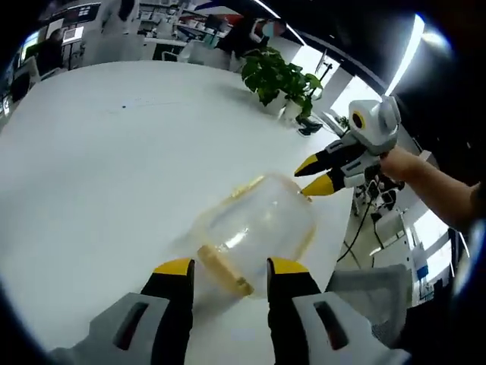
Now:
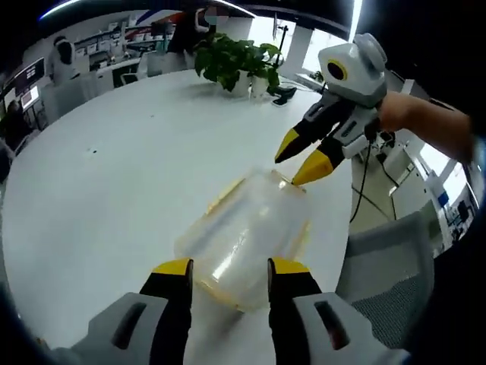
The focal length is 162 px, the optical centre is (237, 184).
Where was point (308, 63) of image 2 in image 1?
[337, 106]
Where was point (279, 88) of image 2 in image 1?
[307, 120]
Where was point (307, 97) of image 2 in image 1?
[328, 136]
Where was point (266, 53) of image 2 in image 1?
[308, 83]
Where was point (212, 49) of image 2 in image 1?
[263, 61]
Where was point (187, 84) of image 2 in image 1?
[226, 83]
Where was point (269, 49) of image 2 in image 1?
[311, 81]
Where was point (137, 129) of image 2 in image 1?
[171, 105]
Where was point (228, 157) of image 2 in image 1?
[249, 163]
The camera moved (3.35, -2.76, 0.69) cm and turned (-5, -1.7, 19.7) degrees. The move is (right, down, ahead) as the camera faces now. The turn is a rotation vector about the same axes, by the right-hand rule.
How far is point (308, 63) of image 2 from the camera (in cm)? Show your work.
In image 1: (337, 106)
Lens distortion: too large to triangulate
Depth by eye ~ 383.6 cm
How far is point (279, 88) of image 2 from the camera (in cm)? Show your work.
In image 1: (307, 120)
Lens distortion: too large to triangulate
Depth by eye ~ 76.2 cm
